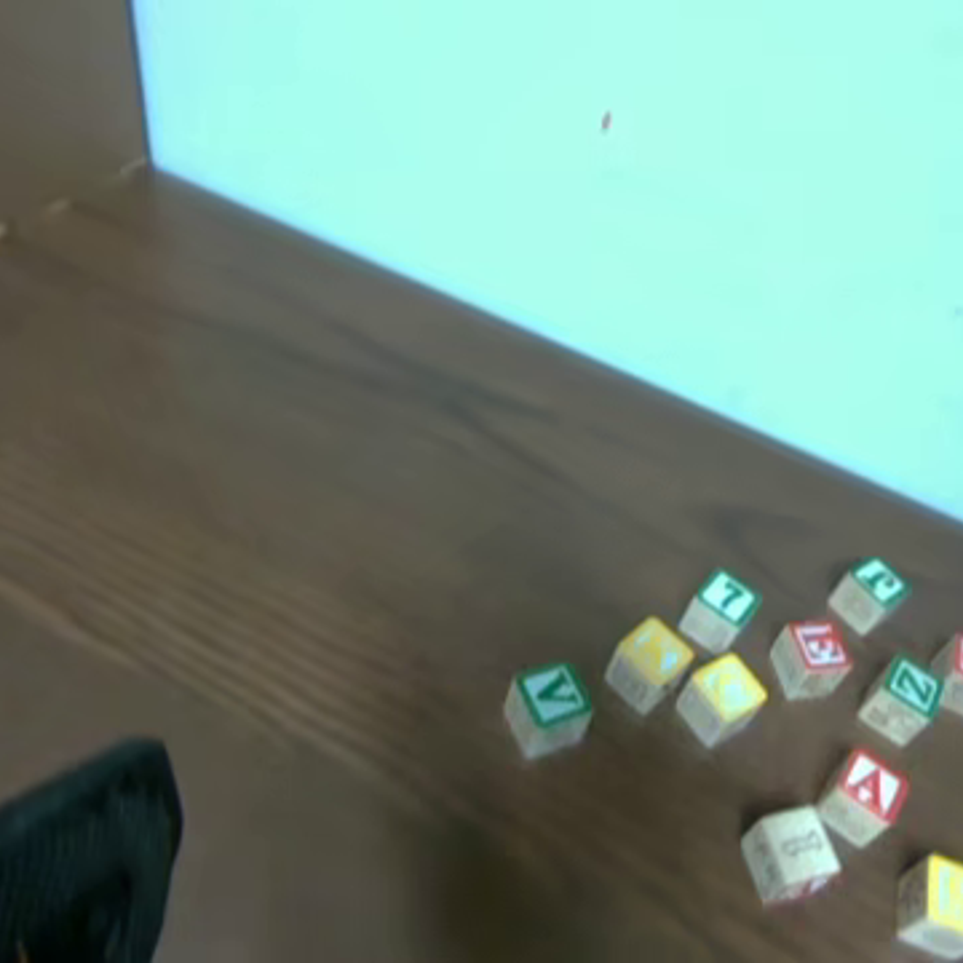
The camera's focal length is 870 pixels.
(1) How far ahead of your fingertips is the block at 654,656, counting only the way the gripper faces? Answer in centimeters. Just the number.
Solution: 28
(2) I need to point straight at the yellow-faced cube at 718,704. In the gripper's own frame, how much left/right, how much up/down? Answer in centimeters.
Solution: right: 6 and down: 21
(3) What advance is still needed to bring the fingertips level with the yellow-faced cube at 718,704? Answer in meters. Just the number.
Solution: 0.26
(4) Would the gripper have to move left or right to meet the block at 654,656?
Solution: right
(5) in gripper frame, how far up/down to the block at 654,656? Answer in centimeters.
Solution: down: 20
